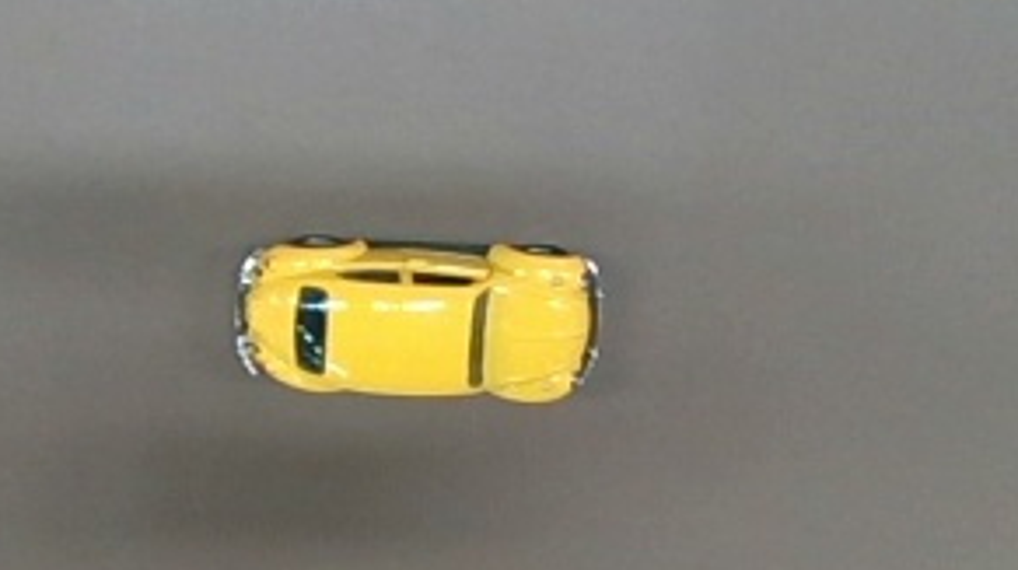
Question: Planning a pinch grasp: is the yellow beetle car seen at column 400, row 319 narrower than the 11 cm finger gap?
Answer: Yep.

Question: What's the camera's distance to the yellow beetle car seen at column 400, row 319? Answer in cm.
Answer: 39.7 cm.

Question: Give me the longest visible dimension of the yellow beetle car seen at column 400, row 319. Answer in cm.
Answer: 11.0 cm.

